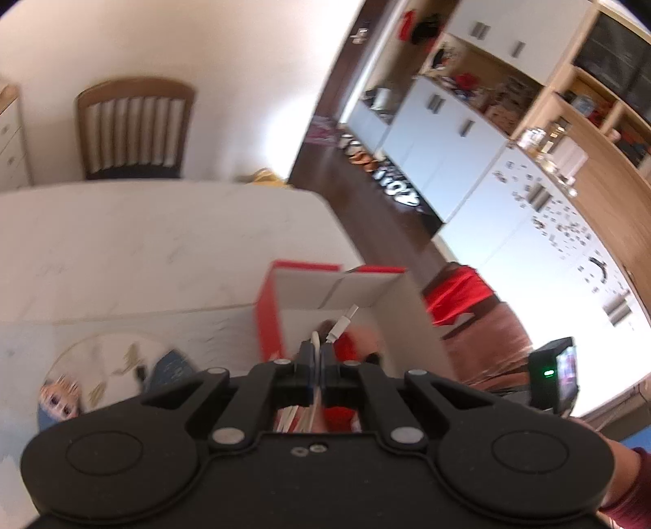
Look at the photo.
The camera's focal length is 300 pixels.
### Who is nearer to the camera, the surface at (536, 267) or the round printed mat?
the round printed mat

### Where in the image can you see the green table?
no green table in view

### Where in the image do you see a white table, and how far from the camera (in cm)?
(122, 244), 39.4 cm

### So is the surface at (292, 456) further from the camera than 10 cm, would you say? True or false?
false

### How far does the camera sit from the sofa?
not in frame

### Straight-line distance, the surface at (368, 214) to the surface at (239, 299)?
roughly 176.1 cm

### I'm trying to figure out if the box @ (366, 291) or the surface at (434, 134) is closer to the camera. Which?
the box @ (366, 291)

